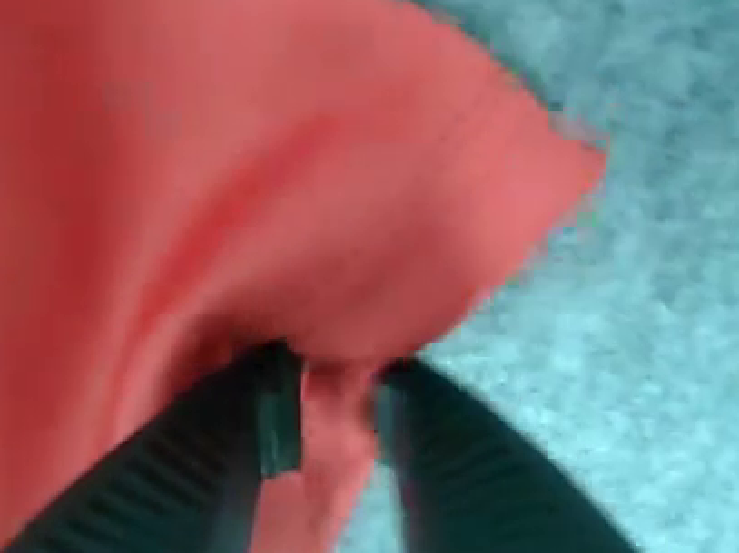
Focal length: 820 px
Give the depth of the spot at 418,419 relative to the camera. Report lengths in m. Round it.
0.11m.

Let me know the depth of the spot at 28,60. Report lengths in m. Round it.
0.10m.

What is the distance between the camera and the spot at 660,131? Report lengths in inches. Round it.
4in.

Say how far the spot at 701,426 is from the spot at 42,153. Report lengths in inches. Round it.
4in.

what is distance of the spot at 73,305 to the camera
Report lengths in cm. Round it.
11cm.

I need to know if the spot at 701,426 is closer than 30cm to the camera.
Yes.

